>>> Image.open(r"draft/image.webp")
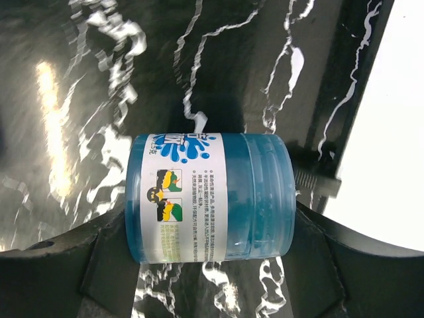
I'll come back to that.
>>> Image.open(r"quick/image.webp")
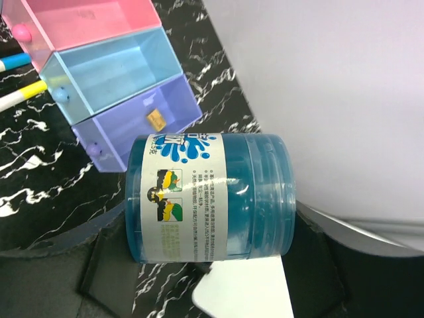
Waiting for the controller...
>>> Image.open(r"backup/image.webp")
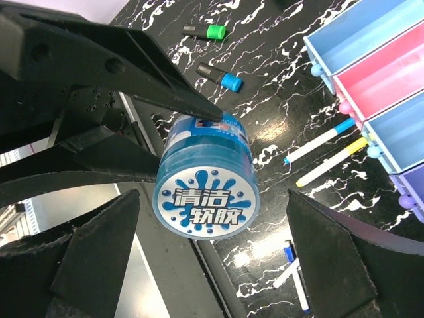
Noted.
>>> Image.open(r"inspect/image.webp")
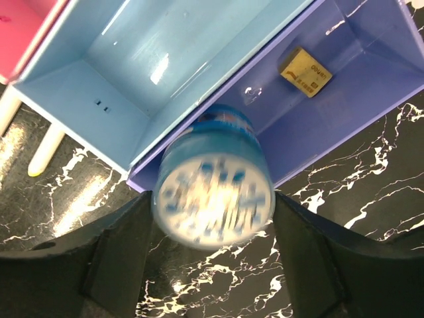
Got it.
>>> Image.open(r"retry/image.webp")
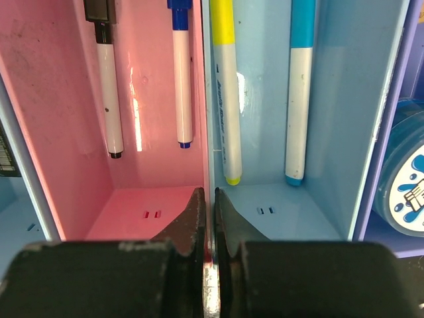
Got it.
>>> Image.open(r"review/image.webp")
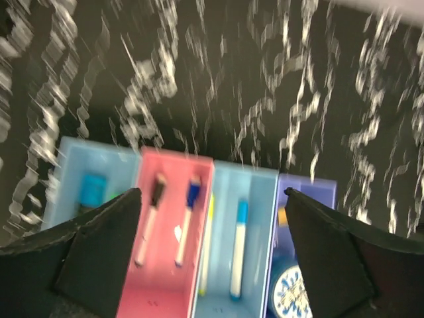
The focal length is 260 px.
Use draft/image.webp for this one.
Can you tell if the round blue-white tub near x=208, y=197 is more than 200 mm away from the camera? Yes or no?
no
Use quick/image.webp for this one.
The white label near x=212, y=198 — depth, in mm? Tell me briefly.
It's 103 mm away.
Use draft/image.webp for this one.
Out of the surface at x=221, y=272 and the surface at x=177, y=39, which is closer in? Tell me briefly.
Closer: the surface at x=177, y=39
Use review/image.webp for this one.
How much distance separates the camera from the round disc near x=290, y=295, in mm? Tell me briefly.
279 mm, roughly.
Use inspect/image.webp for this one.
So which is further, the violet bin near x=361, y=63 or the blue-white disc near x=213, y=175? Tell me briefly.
the violet bin
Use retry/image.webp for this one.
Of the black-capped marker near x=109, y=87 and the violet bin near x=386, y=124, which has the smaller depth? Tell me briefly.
The violet bin.
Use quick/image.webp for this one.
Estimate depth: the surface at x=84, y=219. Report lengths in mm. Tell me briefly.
I'd say 355 mm.
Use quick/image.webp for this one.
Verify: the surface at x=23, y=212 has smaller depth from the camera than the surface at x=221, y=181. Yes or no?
no
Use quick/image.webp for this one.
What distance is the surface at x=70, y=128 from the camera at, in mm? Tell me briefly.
The camera is 351 mm from the surface at x=70, y=128.
